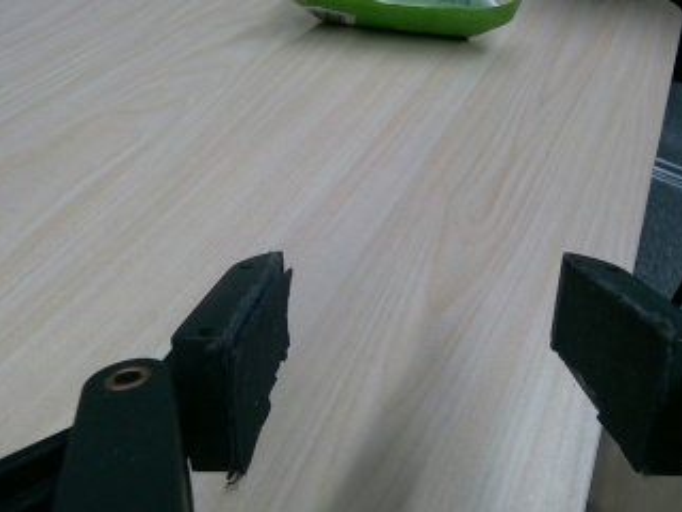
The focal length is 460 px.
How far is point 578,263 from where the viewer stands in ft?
0.302

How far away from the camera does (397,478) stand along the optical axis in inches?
5.61

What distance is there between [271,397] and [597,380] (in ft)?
0.347

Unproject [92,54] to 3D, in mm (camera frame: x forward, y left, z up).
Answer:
(268, 137, 112)

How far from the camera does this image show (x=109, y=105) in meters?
0.243

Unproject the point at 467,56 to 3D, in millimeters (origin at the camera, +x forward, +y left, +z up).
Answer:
(282, -79, 124)

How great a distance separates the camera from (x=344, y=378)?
0.529ft

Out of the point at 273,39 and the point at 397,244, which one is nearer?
the point at 397,244

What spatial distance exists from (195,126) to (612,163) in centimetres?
21.4

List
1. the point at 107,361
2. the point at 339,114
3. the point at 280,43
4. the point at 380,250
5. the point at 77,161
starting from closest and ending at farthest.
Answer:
1. the point at 107,361
2. the point at 380,250
3. the point at 77,161
4. the point at 339,114
5. the point at 280,43

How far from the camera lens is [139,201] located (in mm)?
207

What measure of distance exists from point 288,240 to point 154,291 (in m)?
0.055

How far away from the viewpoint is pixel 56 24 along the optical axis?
284 mm

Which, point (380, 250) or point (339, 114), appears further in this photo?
point (339, 114)

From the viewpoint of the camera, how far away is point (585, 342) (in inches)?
3.44

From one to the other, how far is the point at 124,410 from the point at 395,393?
0.360 feet

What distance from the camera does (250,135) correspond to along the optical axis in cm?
23.3
